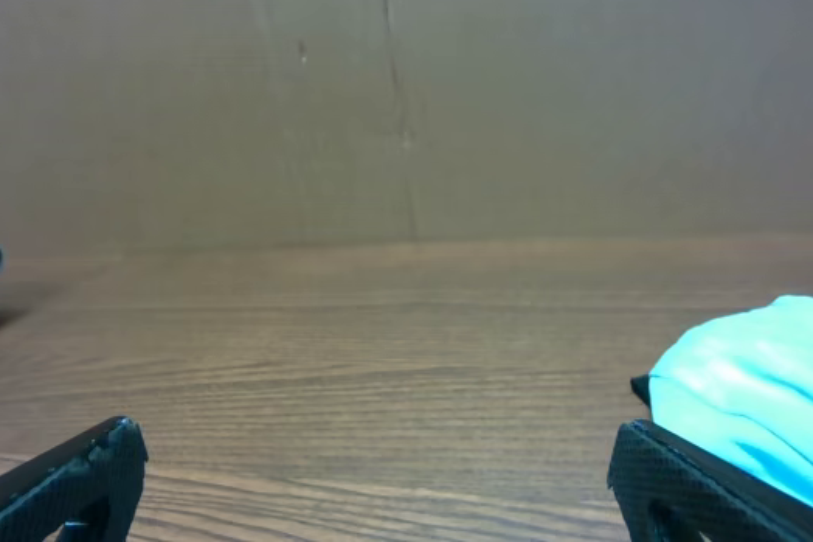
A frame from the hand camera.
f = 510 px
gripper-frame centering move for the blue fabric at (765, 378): 23.9 centimeters to the right, 12.3 centimeters down.
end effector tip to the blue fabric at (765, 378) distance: 32.3 centimeters.
